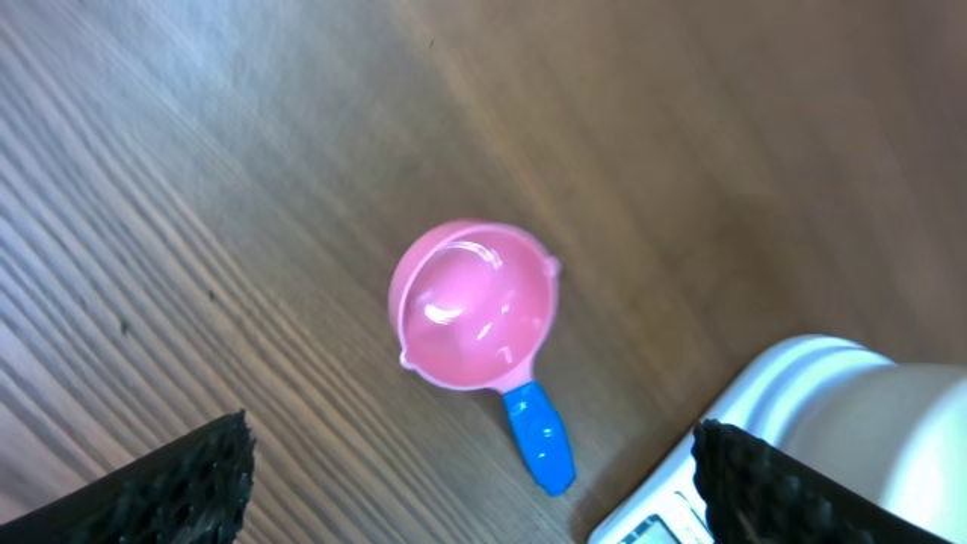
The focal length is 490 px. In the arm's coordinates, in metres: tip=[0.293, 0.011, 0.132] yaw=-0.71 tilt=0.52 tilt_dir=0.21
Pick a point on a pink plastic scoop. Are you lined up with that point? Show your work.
Pink plastic scoop: at (475, 277)
Going straight down, the gripper lands at: (381, 330)
Error right in the image ≈ 0.041 m
Error up in the image ≈ 0.026 m
Image right, in the arm's axes = (cos(yaw), sin(yaw)) = (cos(-0.71), sin(-0.71)) = (0.758, -0.652)
Image up, in the arm's axes = (-sin(yaw), cos(yaw)) = (0.652, 0.758)
Move = error right · image right + error up · image up = 0.041 · (0.758, -0.652) + 0.026 · (0.652, 0.758) = (0.048, -0.007) m
New position = tip + move = (0.293, 0.011) + (0.048, -0.007) = (0.341, 0.004) m
Distance to move = √(0.048² + (-0.007)²) = 0.049 m
Lined up (within 0.02 m)? 0.049 ≥ 0.02, so no
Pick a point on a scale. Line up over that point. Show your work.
Scale: at (810, 361)
Going straight down, the gripper lands at: (381, 330)
Error right in the image ≈ 0.239 m
Error up in the image ≈ -0.024 m
Image right, in the arm's axes = (cos(yaw), sin(yaw)) = (cos(-0.71), sin(-0.71)) = (0.758, -0.652)
Image up, in the arm's axes = (-sin(yaw), cos(yaw)) = (0.652, 0.758)
Move = error right · image right + error up · image up = 0.239 · (0.758, -0.652) + (-0.024) · (0.652, 0.758) = (0.166, -0.174) m
New position = tip + move = (0.293, 0.011) + (0.166, -0.174) = (0.459, -0.163) m
Distance to move = √(0.166² + (-0.174)²) = 0.240 m
Lined up before moving (within 0.02 m)? 0.240 ≥ 0.02, so no
